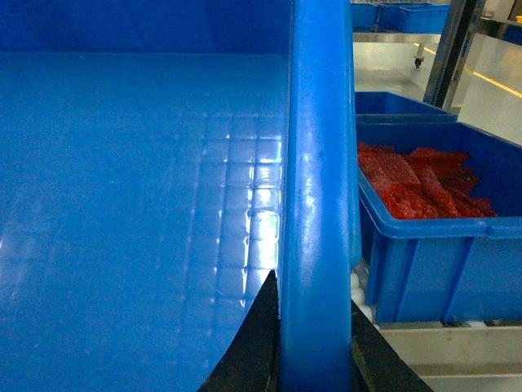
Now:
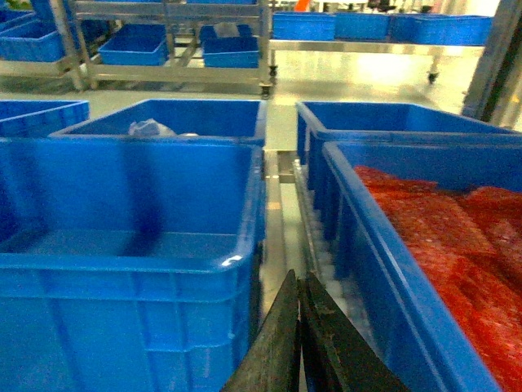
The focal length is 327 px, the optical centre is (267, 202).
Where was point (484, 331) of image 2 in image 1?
[398, 210]
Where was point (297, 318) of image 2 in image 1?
on the gripper
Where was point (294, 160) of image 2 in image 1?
hidden
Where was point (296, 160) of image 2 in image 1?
hidden
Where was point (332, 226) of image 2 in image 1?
hidden
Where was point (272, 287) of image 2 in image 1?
hidden
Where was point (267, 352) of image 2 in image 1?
on the gripper
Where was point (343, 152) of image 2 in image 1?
hidden
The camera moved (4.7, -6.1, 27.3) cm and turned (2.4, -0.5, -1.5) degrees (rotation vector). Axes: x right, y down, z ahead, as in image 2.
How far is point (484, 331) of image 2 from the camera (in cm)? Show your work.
In image 1: (398, 210)
Lens distortion: small
With the camera's turn undone = (398, 210) rotated by (-2.4, 0.5, 1.5) degrees = (401, 227)
Parallax in y = 227 - 331 = -104 px
Pixels from centre = 227 - 202 = 25 px
Depth = (focal length * move down - pixels from centre * move ahead) / parallax = (327 * (-6.1) - 25 * 27.3) / (-104) = (-1994.7 - 682.5) / (-104) = -2677.2 / (-104) = 25.7 cm
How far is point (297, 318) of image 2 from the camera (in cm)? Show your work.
In image 1: it moves with the camera, so can't triangulate
Depth by eye ~ 8.0 cm
